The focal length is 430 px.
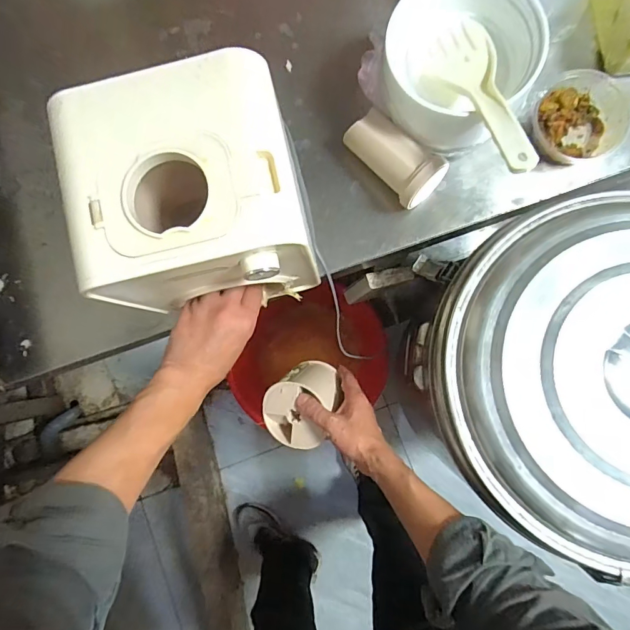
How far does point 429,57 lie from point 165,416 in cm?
50.2

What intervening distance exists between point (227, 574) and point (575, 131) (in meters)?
1.309

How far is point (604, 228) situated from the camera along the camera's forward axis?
0.474 meters

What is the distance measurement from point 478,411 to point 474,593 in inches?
6.65

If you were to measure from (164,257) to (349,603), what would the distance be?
121.5cm

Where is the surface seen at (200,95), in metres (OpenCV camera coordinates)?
(-0.083, -0.159, 0.308)

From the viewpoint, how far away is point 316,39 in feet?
1.971

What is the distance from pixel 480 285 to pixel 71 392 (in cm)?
131.3

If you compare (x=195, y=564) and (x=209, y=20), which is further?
(x=195, y=564)

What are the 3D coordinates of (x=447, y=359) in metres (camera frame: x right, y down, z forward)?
(0.151, 0.051, 0.488)

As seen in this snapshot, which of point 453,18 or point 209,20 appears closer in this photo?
point 453,18

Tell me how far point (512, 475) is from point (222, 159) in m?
0.418

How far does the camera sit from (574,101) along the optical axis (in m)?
0.552

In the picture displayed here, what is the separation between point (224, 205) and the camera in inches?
11.78

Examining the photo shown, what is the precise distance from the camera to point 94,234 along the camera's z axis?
1.005 feet

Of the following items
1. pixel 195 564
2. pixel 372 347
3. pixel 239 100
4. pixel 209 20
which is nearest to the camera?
pixel 239 100

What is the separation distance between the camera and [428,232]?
22.23 inches

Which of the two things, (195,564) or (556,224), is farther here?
(195,564)

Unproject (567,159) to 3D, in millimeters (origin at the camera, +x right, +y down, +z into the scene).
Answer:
(331, -204, 557)

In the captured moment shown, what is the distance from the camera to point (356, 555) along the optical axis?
121.8cm

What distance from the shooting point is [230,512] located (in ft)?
4.151

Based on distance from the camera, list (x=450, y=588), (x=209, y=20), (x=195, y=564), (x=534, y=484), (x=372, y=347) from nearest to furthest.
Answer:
(x=450, y=588) < (x=534, y=484) < (x=209, y=20) < (x=372, y=347) < (x=195, y=564)

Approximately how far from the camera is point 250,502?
1.255 meters
